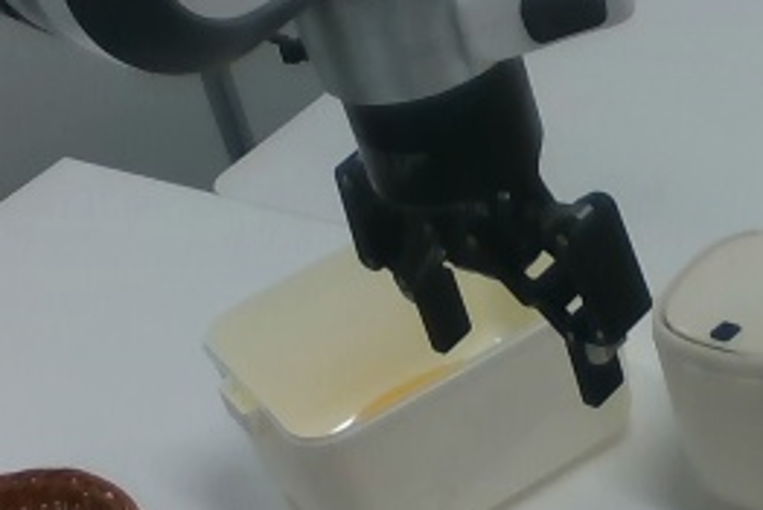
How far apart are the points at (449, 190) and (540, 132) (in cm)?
4.8
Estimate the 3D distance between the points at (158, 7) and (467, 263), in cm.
22.8
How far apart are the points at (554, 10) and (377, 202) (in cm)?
15.4
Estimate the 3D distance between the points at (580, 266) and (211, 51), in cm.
18.4
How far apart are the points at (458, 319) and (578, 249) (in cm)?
14.1
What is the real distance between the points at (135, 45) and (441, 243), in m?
0.214
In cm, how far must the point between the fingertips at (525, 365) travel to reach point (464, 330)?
4.3
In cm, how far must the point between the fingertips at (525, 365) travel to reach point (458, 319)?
4.4
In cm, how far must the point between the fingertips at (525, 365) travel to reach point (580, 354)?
5.9
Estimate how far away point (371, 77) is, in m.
0.660
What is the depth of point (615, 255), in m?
0.708
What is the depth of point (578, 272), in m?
0.702
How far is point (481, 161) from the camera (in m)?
0.691
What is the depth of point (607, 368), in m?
0.746
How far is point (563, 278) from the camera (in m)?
0.733
